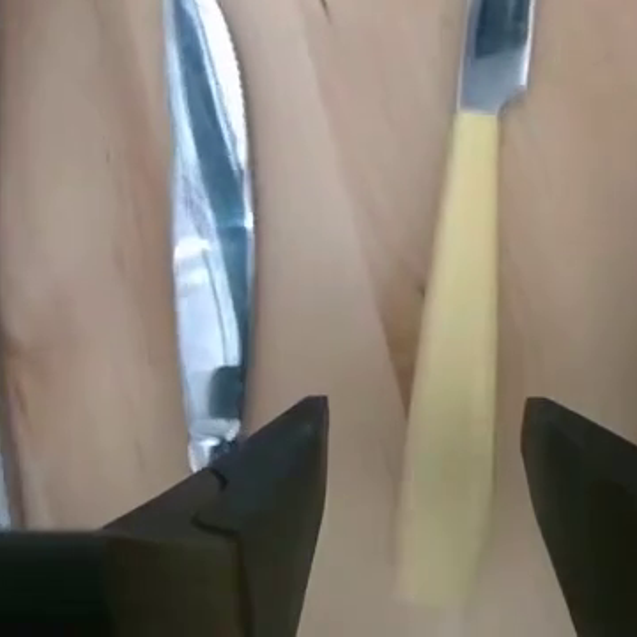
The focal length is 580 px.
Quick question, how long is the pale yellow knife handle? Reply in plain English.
The estimate for the length of the pale yellow knife handle is 11.3 cm.
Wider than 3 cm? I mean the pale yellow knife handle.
no
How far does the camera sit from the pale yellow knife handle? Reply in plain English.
The camera depth at the pale yellow knife handle is 13.1 cm.
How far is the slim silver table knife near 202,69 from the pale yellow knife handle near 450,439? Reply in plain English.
In the real scene, the slim silver table knife near 202,69 and the pale yellow knife handle near 450,439 are separated by 10.3 cm, point to point.
